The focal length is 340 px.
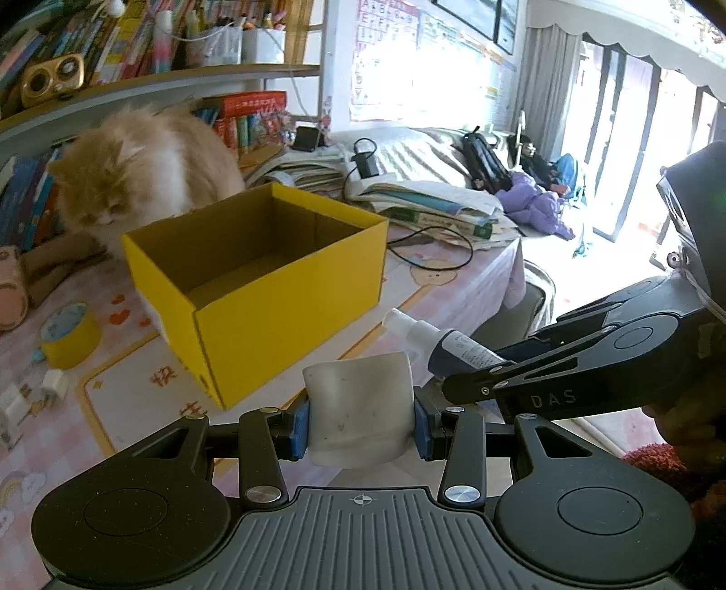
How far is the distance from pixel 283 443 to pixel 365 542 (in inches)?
2.15

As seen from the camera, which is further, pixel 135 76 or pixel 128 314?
pixel 135 76

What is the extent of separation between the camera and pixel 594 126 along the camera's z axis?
8.519ft

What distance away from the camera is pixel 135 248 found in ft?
0.96

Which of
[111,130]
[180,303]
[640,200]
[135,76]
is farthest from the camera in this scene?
[640,200]

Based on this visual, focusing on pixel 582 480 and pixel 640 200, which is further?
pixel 640 200

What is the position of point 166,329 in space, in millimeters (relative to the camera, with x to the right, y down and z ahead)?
(-211, 17, 316)

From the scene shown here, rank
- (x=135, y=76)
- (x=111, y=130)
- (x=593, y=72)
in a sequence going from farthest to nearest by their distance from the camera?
(x=593, y=72), (x=135, y=76), (x=111, y=130)

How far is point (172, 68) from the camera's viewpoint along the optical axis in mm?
516

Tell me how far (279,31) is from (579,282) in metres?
2.43

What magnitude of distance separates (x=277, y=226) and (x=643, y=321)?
1.601ft

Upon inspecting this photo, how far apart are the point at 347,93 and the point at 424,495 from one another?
152.2 cm

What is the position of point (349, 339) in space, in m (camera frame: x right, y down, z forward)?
(-0.018, 0.029, 0.384)

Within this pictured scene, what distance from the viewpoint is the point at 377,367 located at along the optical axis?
14.1 centimetres

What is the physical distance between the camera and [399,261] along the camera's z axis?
21.26 inches

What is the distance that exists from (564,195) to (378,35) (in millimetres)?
1941

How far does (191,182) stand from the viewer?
0.43 meters

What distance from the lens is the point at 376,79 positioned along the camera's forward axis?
4.252 feet

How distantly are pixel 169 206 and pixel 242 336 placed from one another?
25.8cm

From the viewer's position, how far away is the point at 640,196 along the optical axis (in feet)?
8.70

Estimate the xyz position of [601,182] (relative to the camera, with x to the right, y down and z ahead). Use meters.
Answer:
(2.620, -1.450, 2.876)

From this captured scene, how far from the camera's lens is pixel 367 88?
128.7cm

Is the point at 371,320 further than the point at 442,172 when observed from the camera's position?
No
